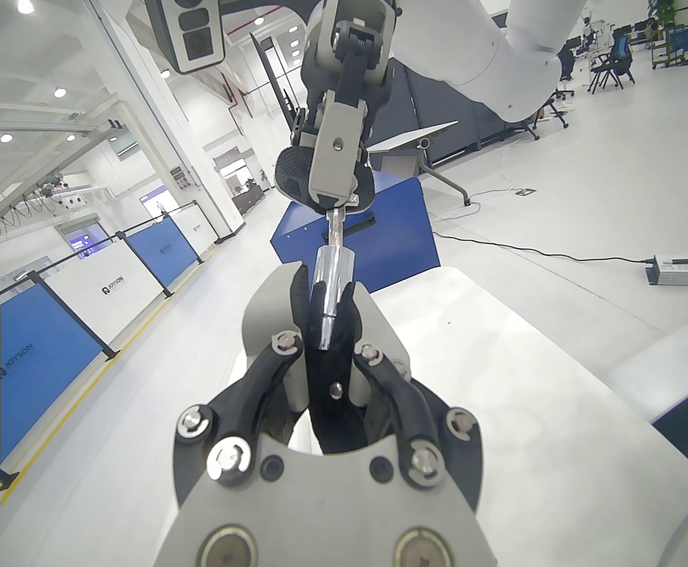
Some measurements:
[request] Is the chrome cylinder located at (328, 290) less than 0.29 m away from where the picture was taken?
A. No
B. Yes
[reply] B.
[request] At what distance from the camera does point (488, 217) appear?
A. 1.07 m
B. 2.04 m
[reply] B.
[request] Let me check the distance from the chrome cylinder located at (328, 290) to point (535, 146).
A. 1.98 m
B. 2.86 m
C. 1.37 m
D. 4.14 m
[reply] D.
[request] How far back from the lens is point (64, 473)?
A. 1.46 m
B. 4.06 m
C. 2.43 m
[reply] A.
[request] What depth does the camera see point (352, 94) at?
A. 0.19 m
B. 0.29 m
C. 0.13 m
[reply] C.
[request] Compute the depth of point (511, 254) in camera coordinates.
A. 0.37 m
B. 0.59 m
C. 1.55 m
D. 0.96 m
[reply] C.
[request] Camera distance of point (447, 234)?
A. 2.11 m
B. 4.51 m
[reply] A.
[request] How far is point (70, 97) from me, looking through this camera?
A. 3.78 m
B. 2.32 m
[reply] A.
